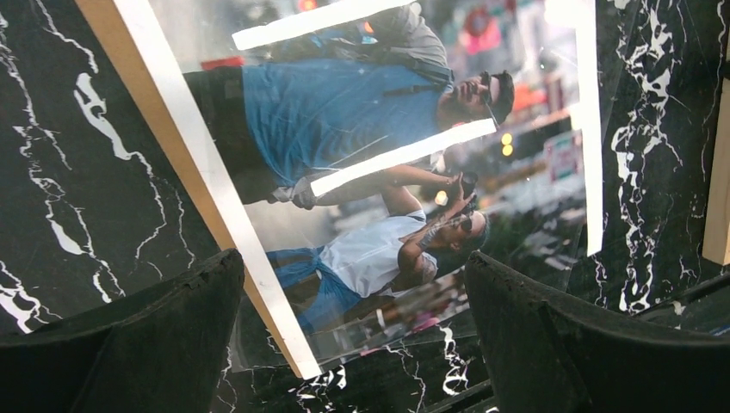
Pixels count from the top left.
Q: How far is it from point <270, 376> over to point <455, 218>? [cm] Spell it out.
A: Twenty centimetres
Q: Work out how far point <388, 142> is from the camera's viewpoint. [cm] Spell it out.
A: Twenty-six centimetres
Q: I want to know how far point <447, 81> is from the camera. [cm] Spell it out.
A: Twenty-six centimetres
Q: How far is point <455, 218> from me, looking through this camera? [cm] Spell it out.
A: Thirty centimetres
